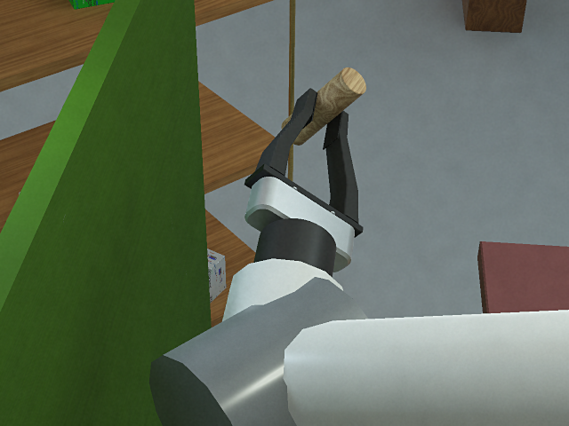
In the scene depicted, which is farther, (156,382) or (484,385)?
(156,382)

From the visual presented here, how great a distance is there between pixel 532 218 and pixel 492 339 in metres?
1.99

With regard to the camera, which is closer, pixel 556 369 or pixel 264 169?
pixel 556 369

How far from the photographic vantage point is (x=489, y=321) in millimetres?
522

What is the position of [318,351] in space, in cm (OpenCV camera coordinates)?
(1.9, 7.6, 56.1)

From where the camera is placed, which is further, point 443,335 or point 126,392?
point 126,392

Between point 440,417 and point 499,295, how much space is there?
65.3 centimetres

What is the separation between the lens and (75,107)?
685 millimetres

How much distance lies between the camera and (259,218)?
680 mm

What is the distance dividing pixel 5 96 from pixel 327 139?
7.410 ft

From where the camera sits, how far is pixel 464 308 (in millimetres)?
2183

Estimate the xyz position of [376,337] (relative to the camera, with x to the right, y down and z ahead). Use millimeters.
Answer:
(50, 68, 549)

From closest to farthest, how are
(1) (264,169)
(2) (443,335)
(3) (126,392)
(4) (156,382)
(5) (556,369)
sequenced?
1. (5) (556,369)
2. (2) (443,335)
3. (4) (156,382)
4. (1) (264,169)
5. (3) (126,392)

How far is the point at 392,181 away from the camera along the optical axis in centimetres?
254.9

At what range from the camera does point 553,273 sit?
3.856ft

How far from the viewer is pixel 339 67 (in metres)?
3.00

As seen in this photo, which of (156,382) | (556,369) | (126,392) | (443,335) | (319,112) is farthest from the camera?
(126,392)

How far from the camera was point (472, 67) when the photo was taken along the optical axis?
3005 mm

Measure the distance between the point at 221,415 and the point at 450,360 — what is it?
128 millimetres

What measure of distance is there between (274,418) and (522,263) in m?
0.70

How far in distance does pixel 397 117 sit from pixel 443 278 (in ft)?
2.19

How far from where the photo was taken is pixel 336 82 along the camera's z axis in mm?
756

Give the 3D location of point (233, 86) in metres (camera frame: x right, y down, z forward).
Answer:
(-0.147, -0.364, 2.911)
